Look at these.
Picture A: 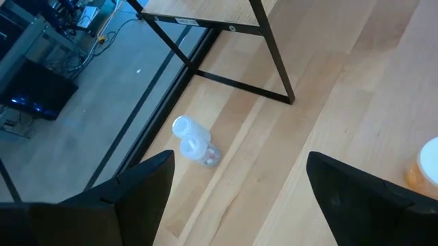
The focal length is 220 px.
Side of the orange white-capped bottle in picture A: right.
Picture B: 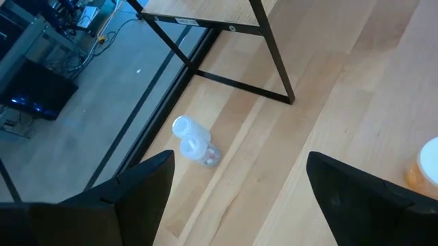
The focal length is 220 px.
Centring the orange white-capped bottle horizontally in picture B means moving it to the left.
